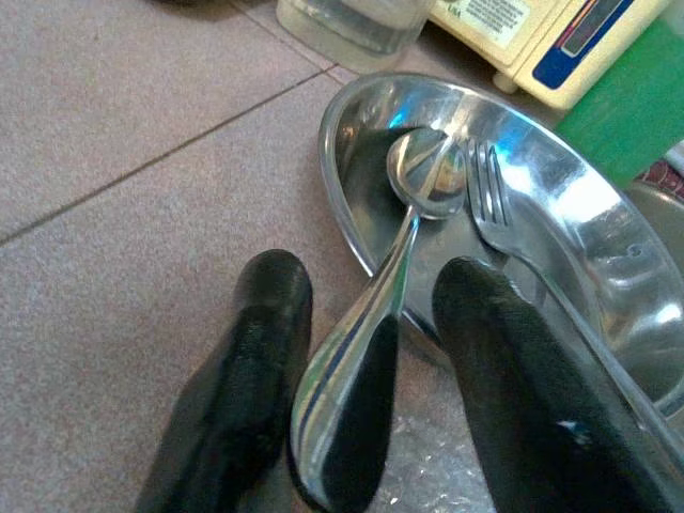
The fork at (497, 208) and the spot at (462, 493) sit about 13.1 cm from each other.
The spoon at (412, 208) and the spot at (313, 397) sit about 11.4 cm from each other.
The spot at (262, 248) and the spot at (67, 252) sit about 5.6 cm from each other.
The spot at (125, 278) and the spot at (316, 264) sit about 5.9 cm from each other.
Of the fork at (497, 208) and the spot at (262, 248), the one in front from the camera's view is the spot at (262, 248).
